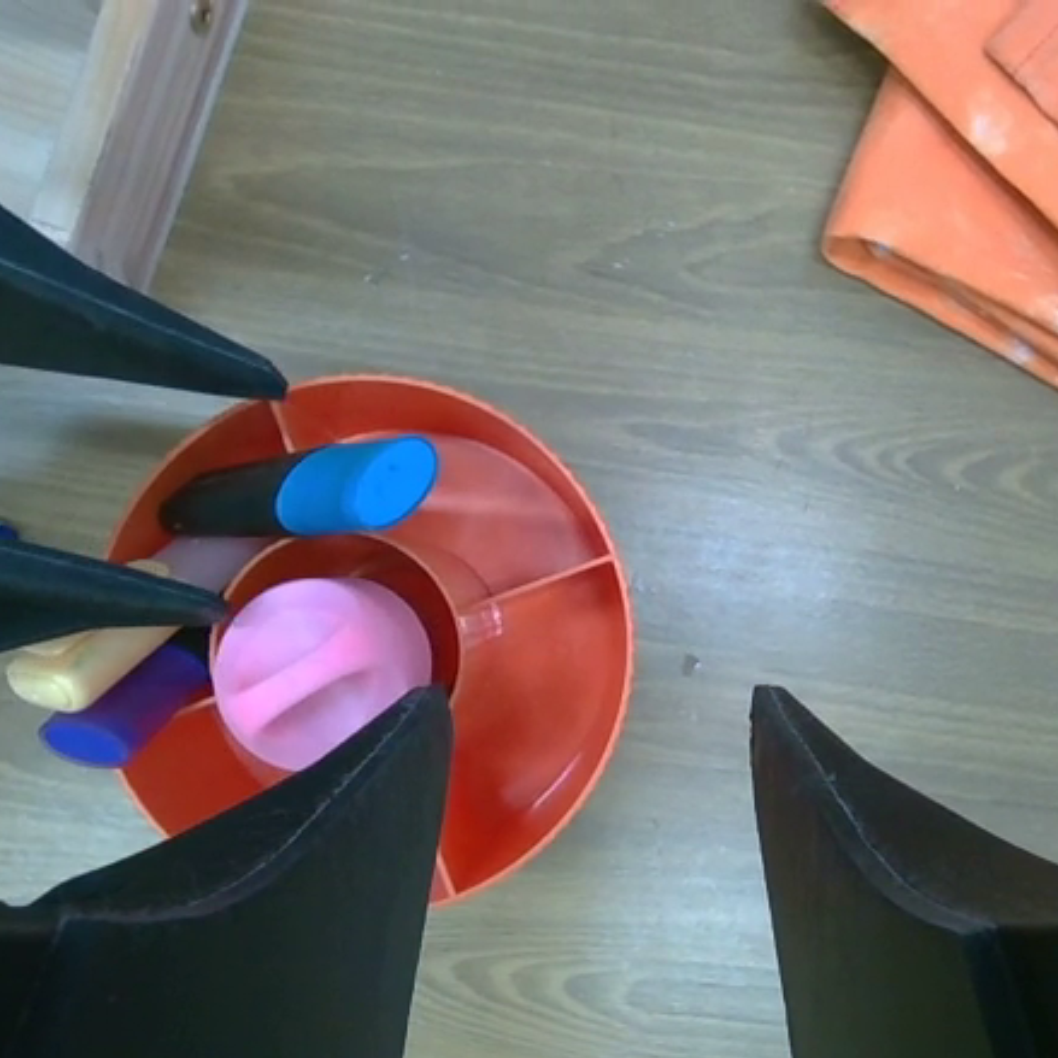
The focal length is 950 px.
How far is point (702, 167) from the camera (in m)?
0.36
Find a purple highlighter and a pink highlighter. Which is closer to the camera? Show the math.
Purple highlighter: pixel (107, 733), depth ≈ 23.1 cm
Pink highlighter: pixel (321, 651), depth ≈ 19.3 cm
Depths: 19.3 < 23.1
Closer to the camera: pink highlighter
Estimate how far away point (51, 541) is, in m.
0.35
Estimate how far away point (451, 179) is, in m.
0.36
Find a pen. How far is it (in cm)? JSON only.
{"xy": [348, 488], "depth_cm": 20.4}
